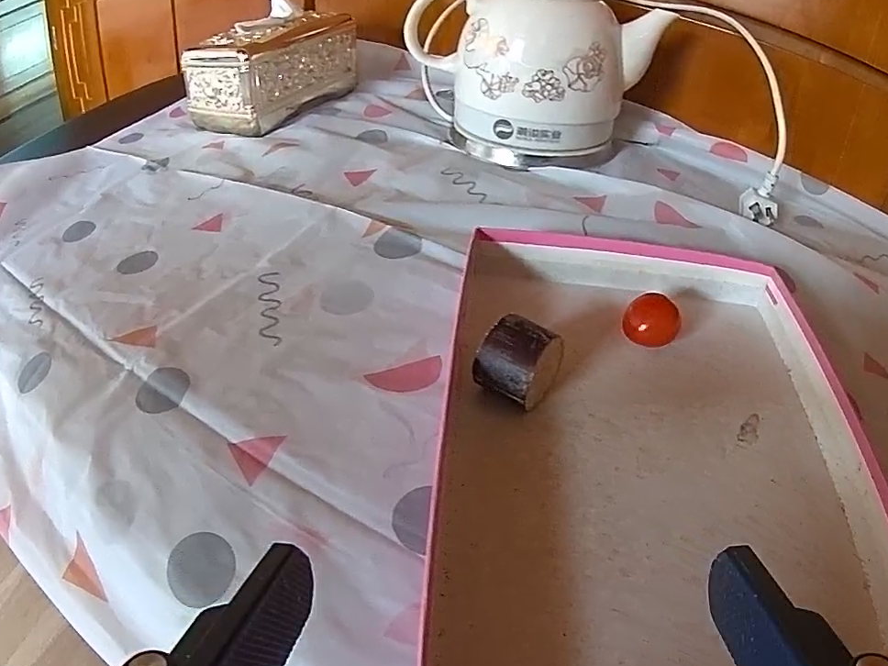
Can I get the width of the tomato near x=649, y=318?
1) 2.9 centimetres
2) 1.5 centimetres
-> 1) 2.9 centimetres
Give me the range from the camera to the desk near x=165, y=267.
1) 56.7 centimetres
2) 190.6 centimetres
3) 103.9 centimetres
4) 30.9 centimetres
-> 4) 30.9 centimetres
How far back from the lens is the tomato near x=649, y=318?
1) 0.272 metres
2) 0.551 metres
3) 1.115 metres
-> 1) 0.272 metres
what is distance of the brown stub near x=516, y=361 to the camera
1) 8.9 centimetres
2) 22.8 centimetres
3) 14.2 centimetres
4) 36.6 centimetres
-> 2) 22.8 centimetres
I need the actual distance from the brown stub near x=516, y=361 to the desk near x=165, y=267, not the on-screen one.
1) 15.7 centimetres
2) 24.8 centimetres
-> 2) 24.8 centimetres
